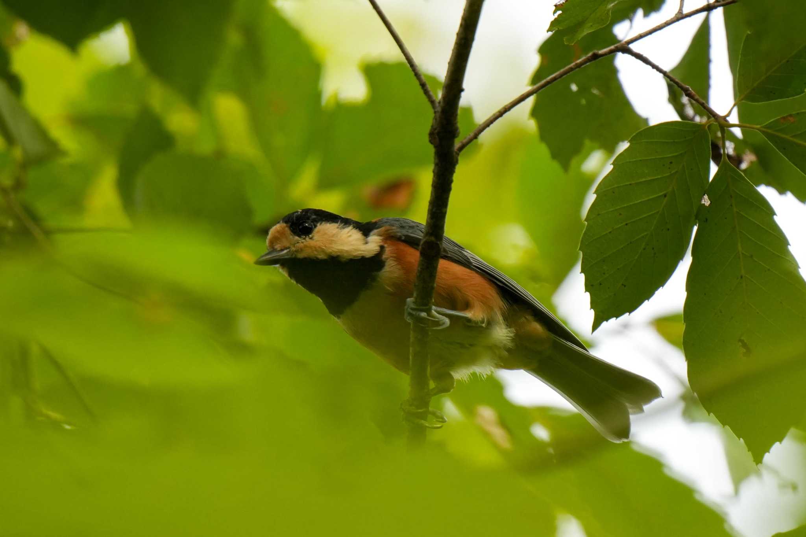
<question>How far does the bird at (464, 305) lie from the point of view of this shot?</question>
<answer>approximately 34.3 centimeters</answer>
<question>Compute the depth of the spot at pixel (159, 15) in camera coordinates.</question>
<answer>approximately 22.9 centimeters</answer>
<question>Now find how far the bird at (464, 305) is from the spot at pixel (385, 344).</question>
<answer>approximately 2.9 centimeters</answer>
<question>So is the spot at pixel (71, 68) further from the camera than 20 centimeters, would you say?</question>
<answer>yes</answer>
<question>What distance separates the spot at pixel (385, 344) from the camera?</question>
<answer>approximately 32.9 centimeters</answer>
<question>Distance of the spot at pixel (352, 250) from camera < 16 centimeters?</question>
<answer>no</answer>
